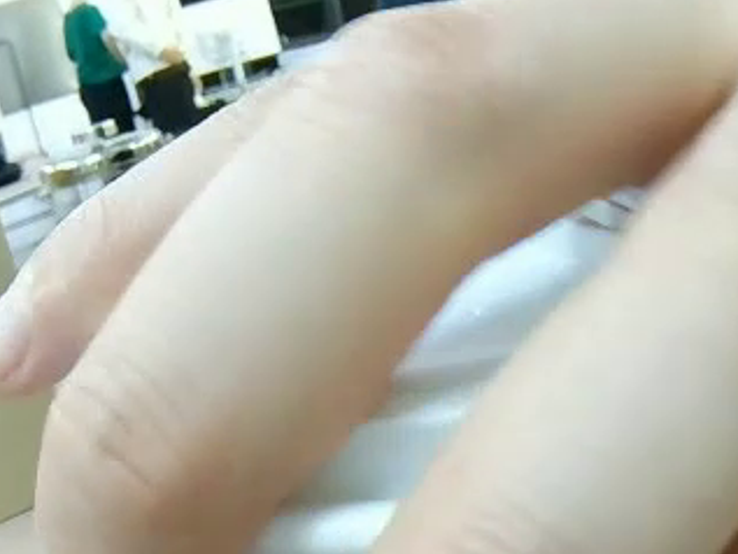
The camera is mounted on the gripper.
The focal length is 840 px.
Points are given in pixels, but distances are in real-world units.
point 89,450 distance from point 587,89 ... 5.1 centimeters.
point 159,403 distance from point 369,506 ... 2.0 centimeters.
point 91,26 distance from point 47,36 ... 176.4 centimeters.
